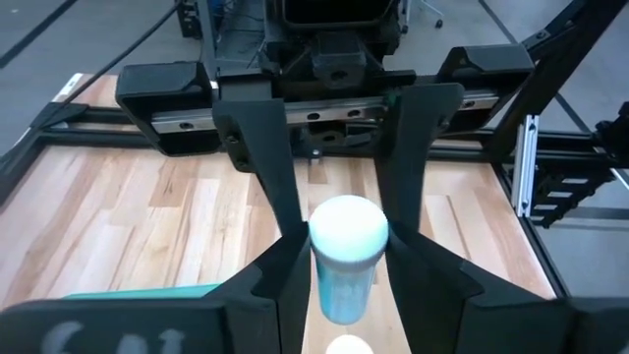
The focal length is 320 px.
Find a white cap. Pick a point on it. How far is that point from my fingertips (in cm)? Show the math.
Where the fingertips would meet: pixel (346, 236), depth ≈ 11.0 cm
White cap: pixel (348, 224), depth ≈ 10.1 cm
Ahead = object depth - fingertip depth = 10.1 - 11.0 = -0.9 cm
Right of the fingertips ≈ 0.0 cm
Down from the fingertips ≈ -0.5 cm
Total distance = sqrt(ahead^2 + right^2 + down^2) = sqrt((-0.9)^2 + 0.0^2 + (-0.5)^2) = 1.0 cm
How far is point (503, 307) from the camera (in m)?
0.047
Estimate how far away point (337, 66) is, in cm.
13.3
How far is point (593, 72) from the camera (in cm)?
243.3
